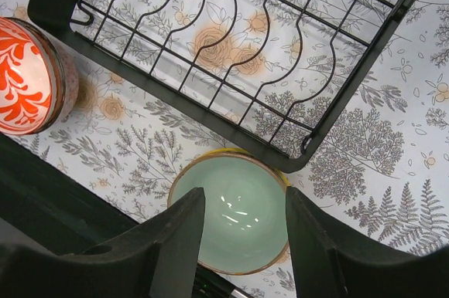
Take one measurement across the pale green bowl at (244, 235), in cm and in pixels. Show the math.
Real size ≈ 11.8 cm
Opposite edges: (206, 155), (266, 267)
Apparent size = sqrt((266 - 206)^2 + (267 - 155)^2) = 127 px
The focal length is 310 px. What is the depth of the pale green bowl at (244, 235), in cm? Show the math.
Distance = focal length * real size / apparent size = 310 * 11.8 / 127 = 28.8 cm
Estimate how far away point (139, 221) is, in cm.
38.7
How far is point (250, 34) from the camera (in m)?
0.308
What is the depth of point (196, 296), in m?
0.365
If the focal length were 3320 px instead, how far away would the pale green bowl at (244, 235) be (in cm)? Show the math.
Distance = focal length * real size / apparent size = 3320 * 11.8 / 127 = 308.5 cm
